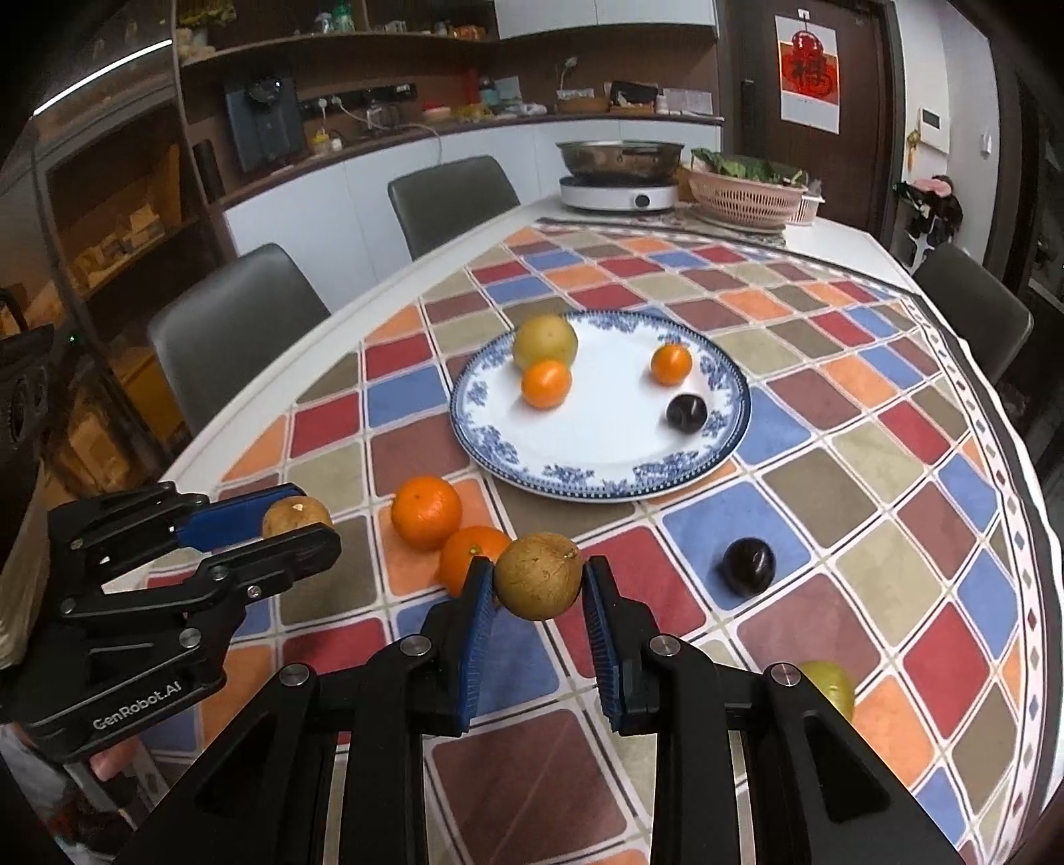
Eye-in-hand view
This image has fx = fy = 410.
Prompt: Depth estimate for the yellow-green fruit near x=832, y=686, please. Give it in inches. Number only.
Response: 4.1

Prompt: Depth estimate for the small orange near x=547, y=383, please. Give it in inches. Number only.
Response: 10.8

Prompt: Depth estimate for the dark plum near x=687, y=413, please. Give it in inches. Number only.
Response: 9.7

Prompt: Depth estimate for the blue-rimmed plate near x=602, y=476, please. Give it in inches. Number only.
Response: 9.2

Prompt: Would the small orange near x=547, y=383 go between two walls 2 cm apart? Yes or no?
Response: No

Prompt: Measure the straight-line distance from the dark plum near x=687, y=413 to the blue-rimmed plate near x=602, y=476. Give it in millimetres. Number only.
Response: 71

